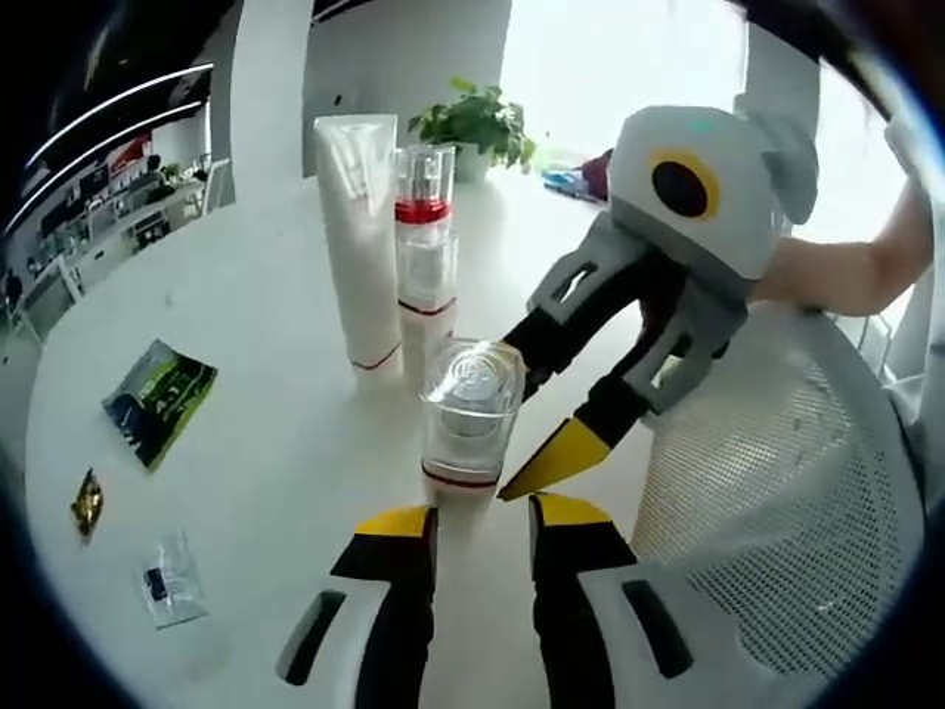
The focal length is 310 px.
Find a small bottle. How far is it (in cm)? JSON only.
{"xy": [474, 383], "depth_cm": 9.5}
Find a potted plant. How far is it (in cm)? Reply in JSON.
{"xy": [480, 124], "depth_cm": 73.4}
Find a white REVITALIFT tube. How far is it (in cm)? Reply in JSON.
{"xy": [352, 144], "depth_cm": 11.7}
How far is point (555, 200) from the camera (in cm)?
81.8
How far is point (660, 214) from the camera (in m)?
0.098
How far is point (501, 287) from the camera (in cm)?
37.1
